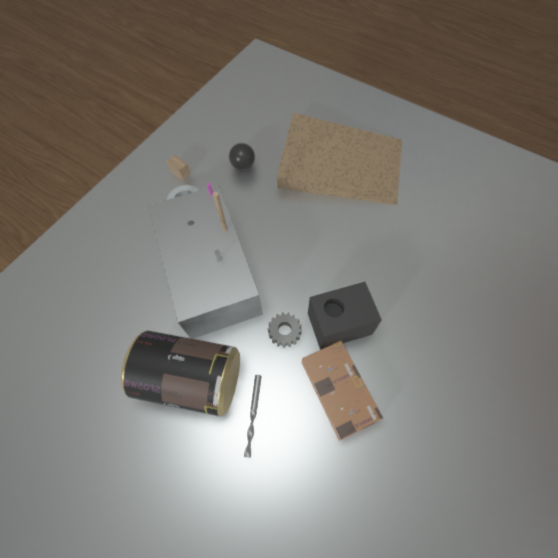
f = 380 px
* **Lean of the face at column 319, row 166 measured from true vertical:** 81°
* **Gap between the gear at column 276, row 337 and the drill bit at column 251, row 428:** 1.6 in
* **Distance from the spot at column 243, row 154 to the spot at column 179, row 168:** 3.8 in
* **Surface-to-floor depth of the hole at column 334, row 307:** 0.6 in
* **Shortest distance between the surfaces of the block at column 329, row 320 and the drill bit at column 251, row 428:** 3.0 in
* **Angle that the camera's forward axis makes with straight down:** 26°
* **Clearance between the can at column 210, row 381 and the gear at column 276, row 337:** 1.7 in
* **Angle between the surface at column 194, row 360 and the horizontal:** 13°
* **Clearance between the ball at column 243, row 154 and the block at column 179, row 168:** 2.4 in
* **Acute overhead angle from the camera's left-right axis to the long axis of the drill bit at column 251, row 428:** 83°
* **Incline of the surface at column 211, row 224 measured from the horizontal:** 0°
